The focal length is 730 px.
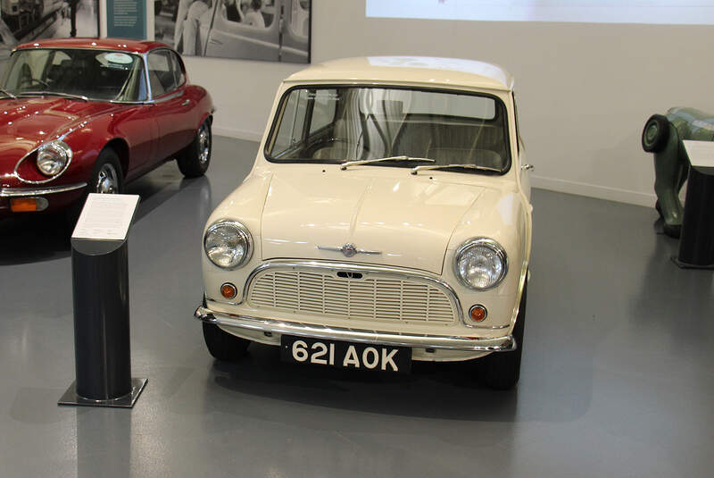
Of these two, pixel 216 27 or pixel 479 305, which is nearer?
pixel 479 305

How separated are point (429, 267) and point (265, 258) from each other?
0.71m

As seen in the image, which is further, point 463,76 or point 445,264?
point 463,76

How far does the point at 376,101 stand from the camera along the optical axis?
4008 mm

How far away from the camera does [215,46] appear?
438 inches

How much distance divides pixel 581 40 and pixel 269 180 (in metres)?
5.26

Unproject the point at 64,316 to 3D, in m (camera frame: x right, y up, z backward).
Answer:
(-1.68, -0.45, -4.18)

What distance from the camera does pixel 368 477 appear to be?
2.80m

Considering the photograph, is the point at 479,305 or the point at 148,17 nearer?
the point at 479,305

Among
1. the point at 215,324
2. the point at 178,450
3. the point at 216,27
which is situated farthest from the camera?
the point at 216,27

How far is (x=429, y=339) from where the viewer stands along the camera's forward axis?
10.0 ft

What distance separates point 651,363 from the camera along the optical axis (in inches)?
153

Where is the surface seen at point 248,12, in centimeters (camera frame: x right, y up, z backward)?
(-157, 328, -1052)

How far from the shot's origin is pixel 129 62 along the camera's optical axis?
6.30 metres

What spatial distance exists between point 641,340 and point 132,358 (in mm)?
2817

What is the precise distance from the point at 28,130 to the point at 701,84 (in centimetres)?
614

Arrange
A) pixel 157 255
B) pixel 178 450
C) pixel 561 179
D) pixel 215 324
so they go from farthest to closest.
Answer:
pixel 561 179 → pixel 157 255 → pixel 215 324 → pixel 178 450

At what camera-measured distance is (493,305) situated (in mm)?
3074

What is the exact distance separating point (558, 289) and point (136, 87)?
152 inches

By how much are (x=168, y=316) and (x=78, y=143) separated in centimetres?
170

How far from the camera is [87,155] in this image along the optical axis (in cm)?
519

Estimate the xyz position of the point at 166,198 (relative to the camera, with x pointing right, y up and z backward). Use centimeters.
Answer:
(-183, 38, -697)

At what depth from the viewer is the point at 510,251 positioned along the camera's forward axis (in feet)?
10.1
